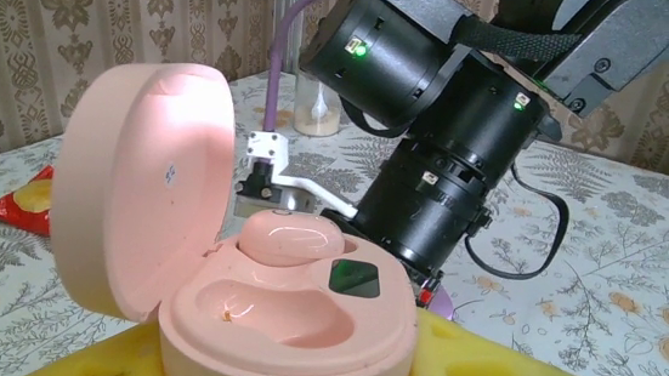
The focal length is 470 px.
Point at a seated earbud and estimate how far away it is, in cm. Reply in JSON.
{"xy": [276, 238], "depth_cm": 9.0}
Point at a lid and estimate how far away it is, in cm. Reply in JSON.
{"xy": [141, 189], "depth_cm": 7.5}
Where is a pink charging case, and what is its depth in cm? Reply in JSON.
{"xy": [287, 360], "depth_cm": 5.7}
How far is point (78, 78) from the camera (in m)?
0.615
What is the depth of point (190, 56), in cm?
76.0
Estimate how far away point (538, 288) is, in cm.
38.5
